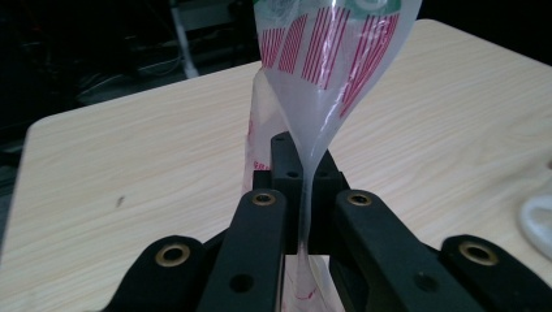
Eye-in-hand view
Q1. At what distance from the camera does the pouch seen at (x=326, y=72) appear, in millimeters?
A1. 90

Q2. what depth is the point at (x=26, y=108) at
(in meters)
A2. 1.176

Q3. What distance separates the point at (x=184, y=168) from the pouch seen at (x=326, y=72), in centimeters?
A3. 28.6

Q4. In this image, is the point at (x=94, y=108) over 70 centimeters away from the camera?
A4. no

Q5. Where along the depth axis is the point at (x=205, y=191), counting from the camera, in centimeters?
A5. 31.7

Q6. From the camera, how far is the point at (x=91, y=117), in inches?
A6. 16.5

